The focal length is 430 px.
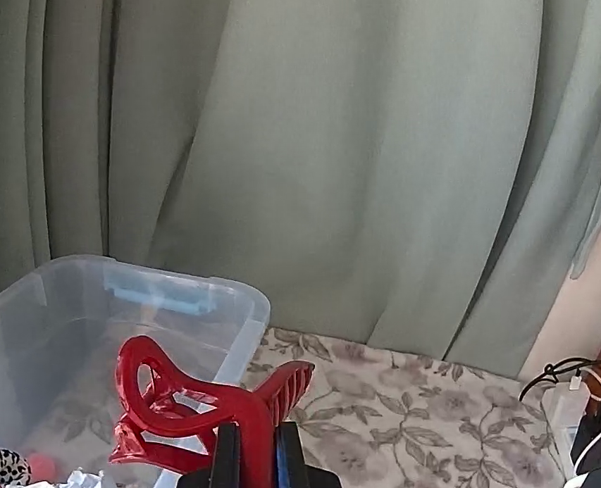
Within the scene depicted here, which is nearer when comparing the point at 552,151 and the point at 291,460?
the point at 291,460

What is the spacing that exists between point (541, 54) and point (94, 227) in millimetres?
559

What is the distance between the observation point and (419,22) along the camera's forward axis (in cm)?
39.7

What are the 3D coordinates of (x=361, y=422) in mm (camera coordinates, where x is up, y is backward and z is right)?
(-192, -443, 70)

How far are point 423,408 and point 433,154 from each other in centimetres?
29.5

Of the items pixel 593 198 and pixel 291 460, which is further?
pixel 593 198

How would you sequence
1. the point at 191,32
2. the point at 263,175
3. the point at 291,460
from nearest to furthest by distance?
the point at 291,460 → the point at 191,32 → the point at 263,175

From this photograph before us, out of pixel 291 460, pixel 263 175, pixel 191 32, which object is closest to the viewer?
pixel 291 460

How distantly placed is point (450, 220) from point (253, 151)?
0.241 meters

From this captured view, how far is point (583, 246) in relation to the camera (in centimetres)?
43.9

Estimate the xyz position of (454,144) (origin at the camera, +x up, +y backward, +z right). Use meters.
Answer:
(0.117, -0.463, 0.174)

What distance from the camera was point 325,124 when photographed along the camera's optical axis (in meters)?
0.458

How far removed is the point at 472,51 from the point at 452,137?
0.104m

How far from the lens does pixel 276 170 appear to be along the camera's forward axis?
1.594ft

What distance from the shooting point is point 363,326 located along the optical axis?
58.1 centimetres

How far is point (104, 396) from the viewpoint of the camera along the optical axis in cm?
40.7

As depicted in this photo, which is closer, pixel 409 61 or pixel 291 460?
pixel 291 460

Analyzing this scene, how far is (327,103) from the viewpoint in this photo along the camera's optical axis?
44.7cm

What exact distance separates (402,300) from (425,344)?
0.074m

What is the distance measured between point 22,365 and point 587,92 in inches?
25.20

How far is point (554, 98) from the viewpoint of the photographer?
16.54 inches

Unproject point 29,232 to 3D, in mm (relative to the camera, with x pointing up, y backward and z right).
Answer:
(24, -402, -288)

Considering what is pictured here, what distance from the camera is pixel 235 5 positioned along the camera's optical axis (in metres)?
0.384
